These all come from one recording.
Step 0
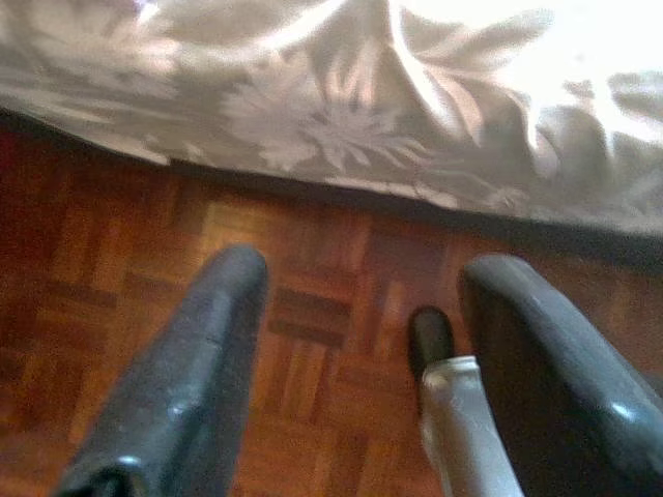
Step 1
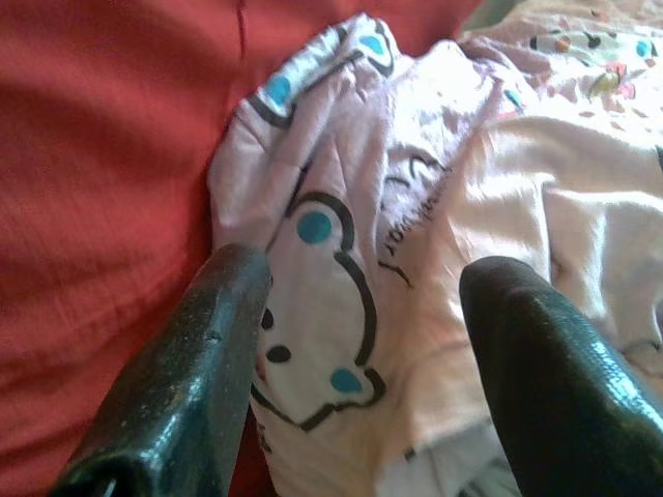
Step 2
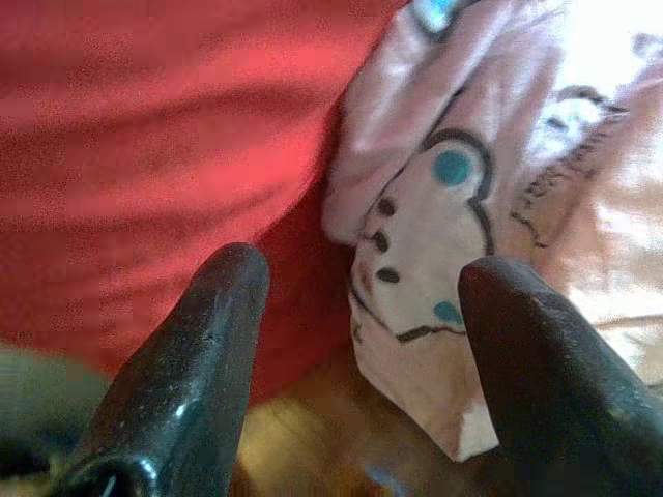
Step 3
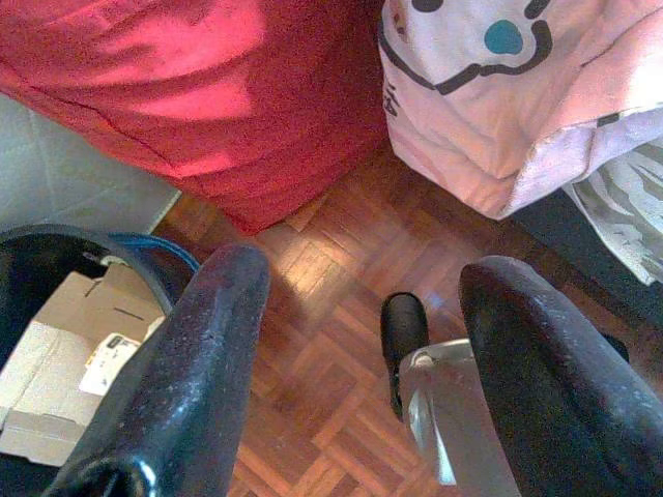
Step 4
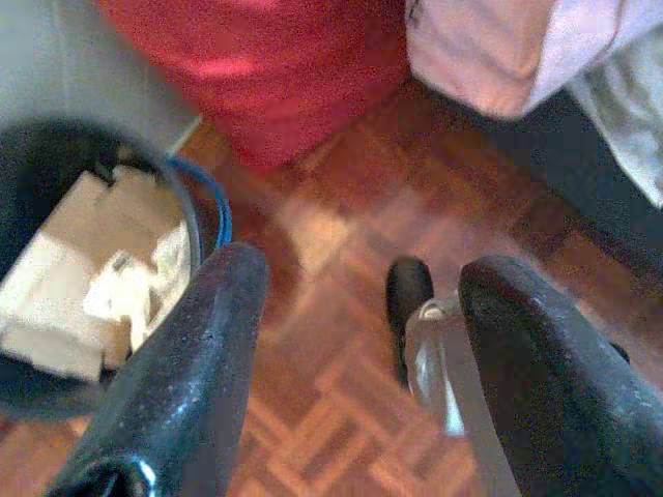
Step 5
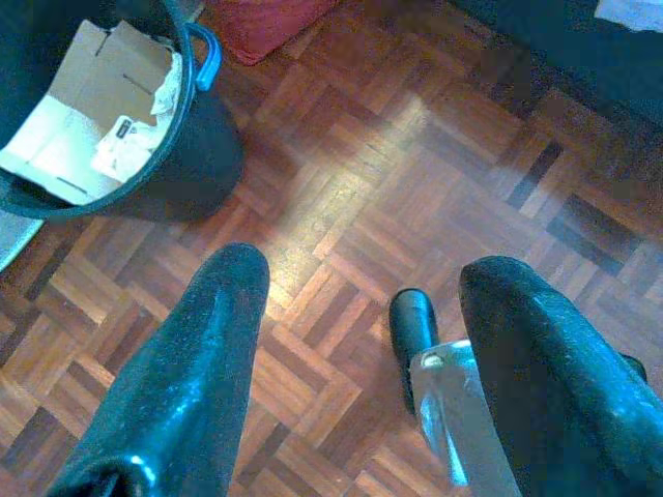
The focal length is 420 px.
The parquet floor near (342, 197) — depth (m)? Around 0.681 m.
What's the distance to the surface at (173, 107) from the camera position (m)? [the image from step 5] Close to 0.528 m.
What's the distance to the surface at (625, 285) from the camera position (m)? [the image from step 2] I'd say 0.233 m.
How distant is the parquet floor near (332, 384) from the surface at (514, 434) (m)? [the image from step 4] Approximately 0.581 m.
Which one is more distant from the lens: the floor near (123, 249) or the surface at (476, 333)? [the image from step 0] That's the floor near (123, 249).
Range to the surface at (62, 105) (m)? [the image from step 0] Maybe 0.393 m.
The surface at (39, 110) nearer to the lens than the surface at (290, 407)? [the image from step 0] Yep
